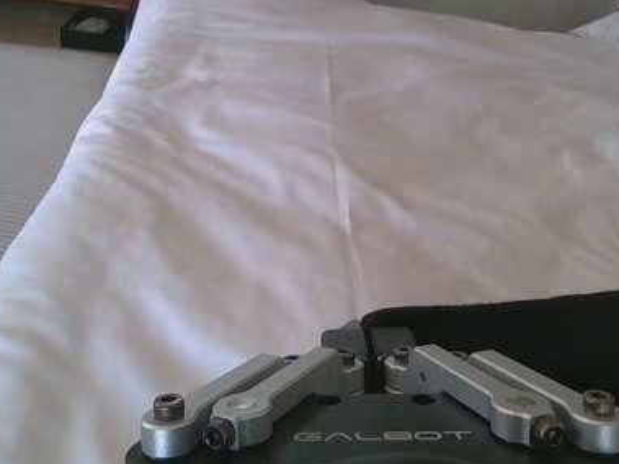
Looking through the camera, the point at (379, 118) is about 85.1 centimeters away.
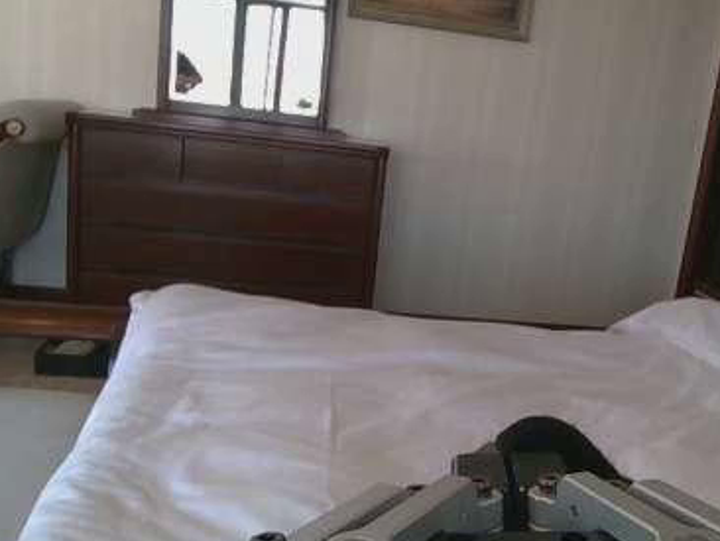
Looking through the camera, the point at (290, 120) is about 339.9 centimeters away.
